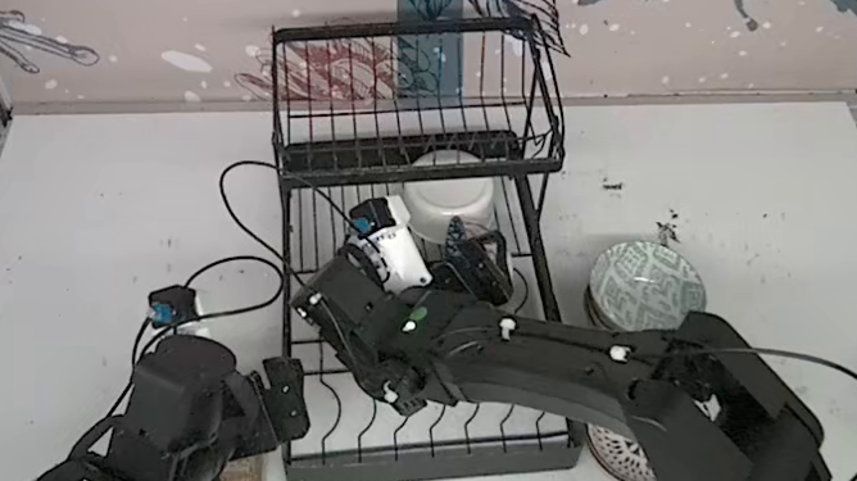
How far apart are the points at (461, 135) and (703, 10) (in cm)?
34.2
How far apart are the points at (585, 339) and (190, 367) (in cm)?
26.6
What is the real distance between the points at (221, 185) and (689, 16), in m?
0.716
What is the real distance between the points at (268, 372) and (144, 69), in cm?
61.9
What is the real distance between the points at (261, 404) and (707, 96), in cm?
81.8
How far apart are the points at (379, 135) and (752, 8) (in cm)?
49.7
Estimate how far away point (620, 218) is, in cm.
111.9
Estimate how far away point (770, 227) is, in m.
1.110
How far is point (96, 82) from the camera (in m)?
1.245
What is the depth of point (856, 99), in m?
1.263
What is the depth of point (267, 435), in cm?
73.3
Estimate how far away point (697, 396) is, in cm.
60.0
